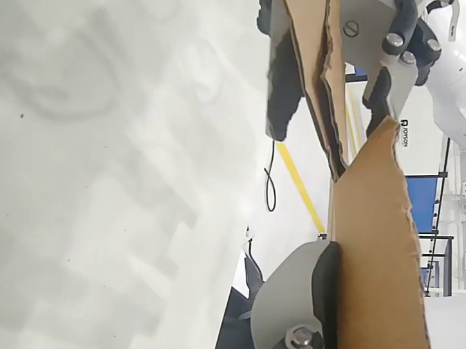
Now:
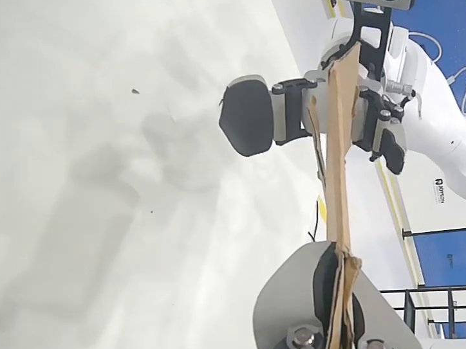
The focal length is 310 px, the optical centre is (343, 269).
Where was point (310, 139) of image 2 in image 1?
[271, 46]
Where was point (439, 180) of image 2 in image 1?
[404, 121]
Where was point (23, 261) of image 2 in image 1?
out of view
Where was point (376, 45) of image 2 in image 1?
out of view
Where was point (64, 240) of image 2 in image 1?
out of view
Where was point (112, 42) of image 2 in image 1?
out of view
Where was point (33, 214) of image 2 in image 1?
out of view
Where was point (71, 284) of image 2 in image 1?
out of view
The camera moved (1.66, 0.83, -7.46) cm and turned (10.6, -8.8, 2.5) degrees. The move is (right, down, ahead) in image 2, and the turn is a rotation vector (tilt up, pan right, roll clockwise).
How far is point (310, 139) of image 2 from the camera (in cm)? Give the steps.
In image 1: (271, 46)
Lens distortion: too large to triangulate
Depth by eye: about 58.8 cm
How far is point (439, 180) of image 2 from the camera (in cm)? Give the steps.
In image 1: (404, 121)
Lens distortion: small
With the camera's turn undone = (404, 121) rotated by (-10.6, 8.8, -2.5) degrees = (444, 179)
Disparity in x = 444 - 439 = 5 px, too small to triangulate
Depth by eye: about 356.9 cm
